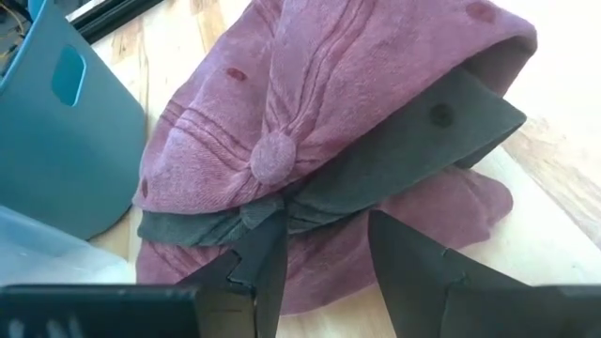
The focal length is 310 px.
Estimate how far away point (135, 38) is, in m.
0.425
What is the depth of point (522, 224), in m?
0.150
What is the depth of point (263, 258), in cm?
6.8
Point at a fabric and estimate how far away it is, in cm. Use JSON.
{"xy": [382, 163], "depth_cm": 10.2}
